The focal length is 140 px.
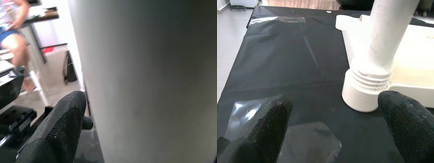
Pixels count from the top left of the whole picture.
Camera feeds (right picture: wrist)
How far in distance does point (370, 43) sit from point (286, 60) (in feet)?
0.623

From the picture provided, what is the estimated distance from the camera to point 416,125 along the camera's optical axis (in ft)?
0.214

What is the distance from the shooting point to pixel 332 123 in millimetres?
174

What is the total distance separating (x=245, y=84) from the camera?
0.219 m

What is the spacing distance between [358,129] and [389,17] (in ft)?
0.411

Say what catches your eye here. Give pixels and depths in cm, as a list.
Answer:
- threaded socket (366, 92): 16.5 cm

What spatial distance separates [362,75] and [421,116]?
0.096 m

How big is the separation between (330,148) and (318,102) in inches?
2.66

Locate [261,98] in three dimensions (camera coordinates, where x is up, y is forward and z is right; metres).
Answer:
(-0.025, 0.198, -0.096)

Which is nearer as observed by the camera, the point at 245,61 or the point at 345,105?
the point at 345,105

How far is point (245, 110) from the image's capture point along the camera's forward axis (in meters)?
0.180

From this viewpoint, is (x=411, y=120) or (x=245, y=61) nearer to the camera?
(x=411, y=120)

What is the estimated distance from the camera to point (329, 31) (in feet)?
1.438

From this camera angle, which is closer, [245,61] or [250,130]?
[250,130]

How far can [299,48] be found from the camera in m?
0.327

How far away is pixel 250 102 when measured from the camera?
0.627 ft

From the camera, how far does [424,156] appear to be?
6.1 centimetres

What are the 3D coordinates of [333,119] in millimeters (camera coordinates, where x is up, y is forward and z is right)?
(-49, 178, 7)
